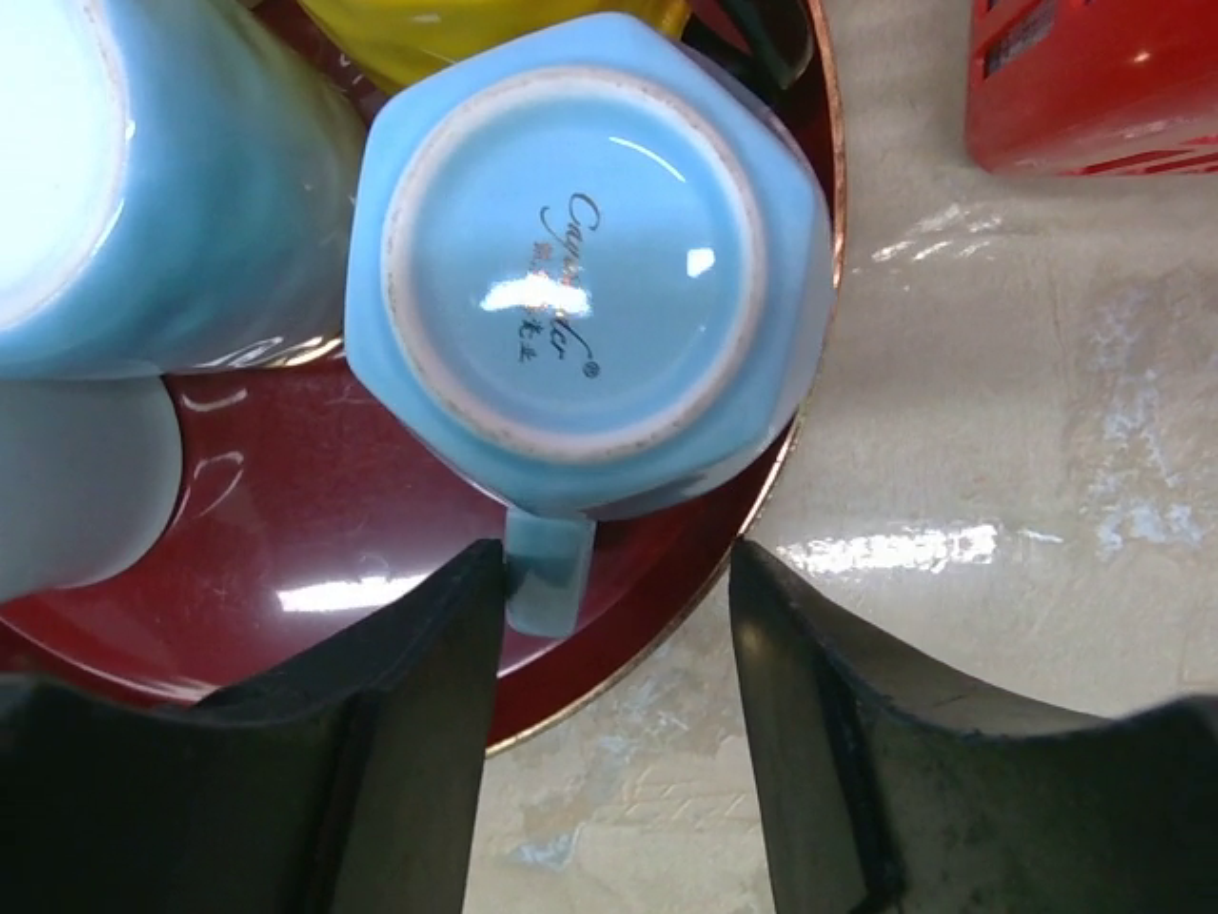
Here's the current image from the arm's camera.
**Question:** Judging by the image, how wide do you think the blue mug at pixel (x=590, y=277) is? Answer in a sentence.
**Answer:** The blue mug at pixel (x=590, y=277) has a width of 6.1 cm.

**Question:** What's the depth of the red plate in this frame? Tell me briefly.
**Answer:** The red plate is at a depth of 21.5 cm.

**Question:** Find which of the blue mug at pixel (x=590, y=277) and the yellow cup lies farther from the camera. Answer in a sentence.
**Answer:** From the camera's viewpoint, the farther of the blue mug at pixel (x=590, y=277) and the yellow cup is the yellow cup.

